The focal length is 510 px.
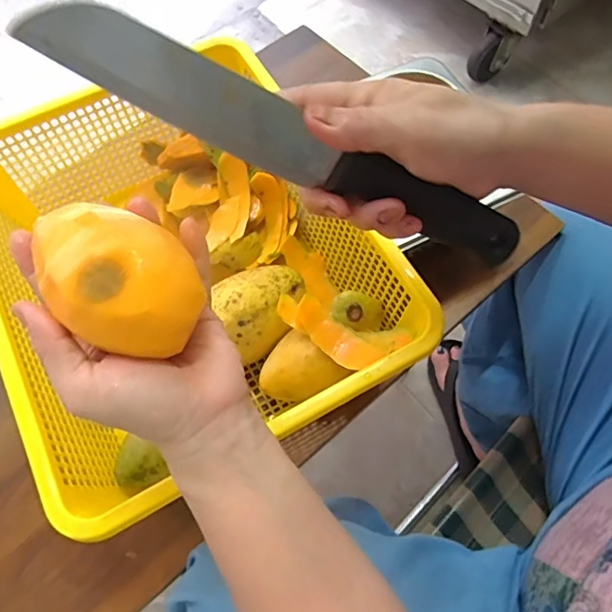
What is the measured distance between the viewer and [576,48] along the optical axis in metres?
1.355

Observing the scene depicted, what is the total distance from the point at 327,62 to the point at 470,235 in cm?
41.9

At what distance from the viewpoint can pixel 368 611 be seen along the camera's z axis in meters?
0.265

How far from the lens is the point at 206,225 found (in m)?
0.473

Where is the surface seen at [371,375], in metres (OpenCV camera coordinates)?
(0.042, 0.044, 0.324)

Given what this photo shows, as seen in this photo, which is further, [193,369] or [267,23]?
[267,23]

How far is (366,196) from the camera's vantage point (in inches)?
10.91

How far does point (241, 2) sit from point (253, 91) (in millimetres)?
1360

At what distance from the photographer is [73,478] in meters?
0.324

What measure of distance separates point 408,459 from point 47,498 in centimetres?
68.5

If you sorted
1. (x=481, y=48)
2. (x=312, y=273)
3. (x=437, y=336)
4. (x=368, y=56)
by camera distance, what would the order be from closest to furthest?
(x=437, y=336)
(x=312, y=273)
(x=481, y=48)
(x=368, y=56)

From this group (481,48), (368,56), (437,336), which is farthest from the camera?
(368,56)

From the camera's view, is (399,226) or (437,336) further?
(437,336)

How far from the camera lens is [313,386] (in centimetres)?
38.3

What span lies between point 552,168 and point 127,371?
24.3 cm

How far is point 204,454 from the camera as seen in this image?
0.248m

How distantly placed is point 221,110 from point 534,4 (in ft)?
3.457

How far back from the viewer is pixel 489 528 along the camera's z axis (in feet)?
1.748

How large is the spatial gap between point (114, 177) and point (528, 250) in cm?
41.1

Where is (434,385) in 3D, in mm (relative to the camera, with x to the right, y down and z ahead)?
(223, 139, 880)

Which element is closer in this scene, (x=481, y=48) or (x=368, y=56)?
(x=481, y=48)

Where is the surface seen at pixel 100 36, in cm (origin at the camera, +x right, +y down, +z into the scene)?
(-9.1, -11.9, 22.3)

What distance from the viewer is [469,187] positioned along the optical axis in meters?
0.268
